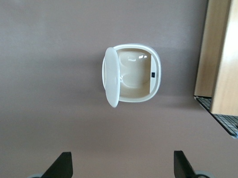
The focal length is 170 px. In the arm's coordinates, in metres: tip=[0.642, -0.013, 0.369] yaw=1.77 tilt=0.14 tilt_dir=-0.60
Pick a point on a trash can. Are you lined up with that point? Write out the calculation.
Trash can: at (132, 76)
Going straight down, the gripper lands at: (144, 80)
Gap right in the image ≈ -0.037 m
Gap up in the image ≈ 0.014 m
Image right, in the arm's axes = (cos(yaw), sin(yaw)) = (cos(1.77), sin(1.77)) = (-0.198, 0.980)
Image up, in the arm's axes = (-sin(yaw), cos(yaw)) = (-0.980, -0.198)
Move = gap right * image right + gap up * image up = -0.037 * (-0.198, 0.980) + 0.014 * (-0.980, -0.198) = (-0.006, -0.039) m
New position = tip + move = (0.642, -0.013) + (-0.006, -0.039) = (0.636, -0.052) m
Length of the move = sqrt((-0.006)^2 + (-0.039)^2) = 0.039 m
Lined up (within 0.02 m)? 0.039 >= 0.02, so no
